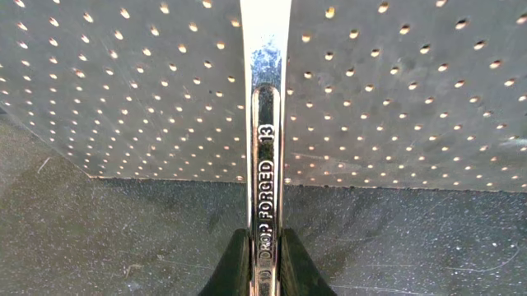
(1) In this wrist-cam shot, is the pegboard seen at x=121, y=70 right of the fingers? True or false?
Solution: False.
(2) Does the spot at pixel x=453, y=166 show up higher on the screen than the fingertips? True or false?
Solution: True.
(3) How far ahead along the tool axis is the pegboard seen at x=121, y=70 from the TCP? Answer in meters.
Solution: 0.121
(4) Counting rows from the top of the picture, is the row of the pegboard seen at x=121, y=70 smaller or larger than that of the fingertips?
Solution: Smaller.
